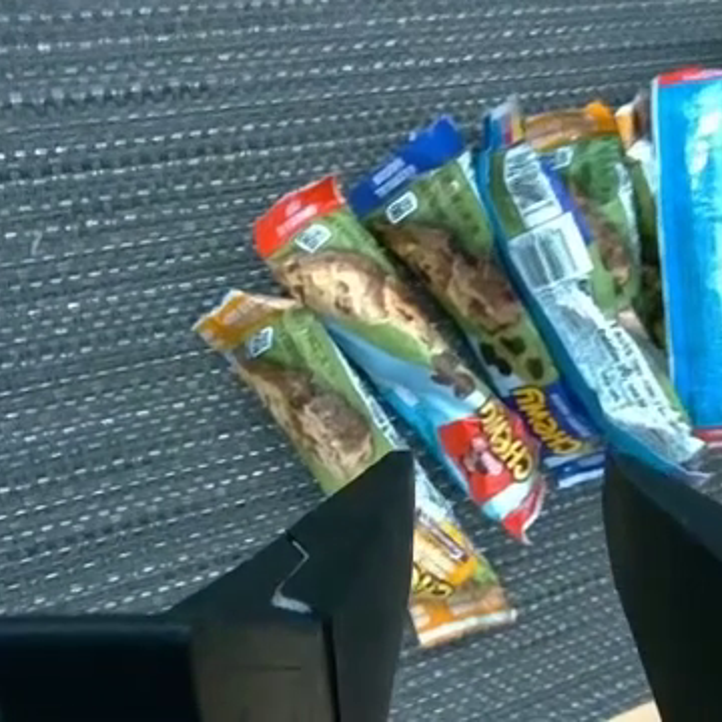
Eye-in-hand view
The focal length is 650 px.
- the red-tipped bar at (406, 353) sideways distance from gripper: 1 in to the left
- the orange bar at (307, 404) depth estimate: 7 in
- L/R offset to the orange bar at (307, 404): 2 in to the left
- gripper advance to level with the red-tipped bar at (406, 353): 4 in
